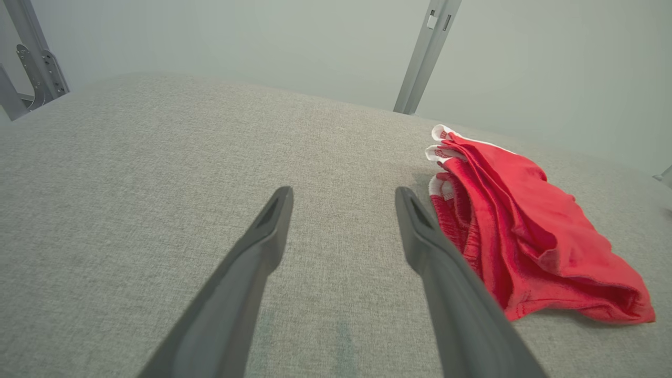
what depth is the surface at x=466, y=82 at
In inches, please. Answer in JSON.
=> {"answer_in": 26}
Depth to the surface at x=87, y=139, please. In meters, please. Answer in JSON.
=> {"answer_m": 0.22}
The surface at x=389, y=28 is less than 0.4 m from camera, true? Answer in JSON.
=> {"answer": false}
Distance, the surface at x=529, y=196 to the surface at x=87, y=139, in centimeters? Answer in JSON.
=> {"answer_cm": 38}
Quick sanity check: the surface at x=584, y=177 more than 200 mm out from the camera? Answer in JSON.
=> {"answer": true}
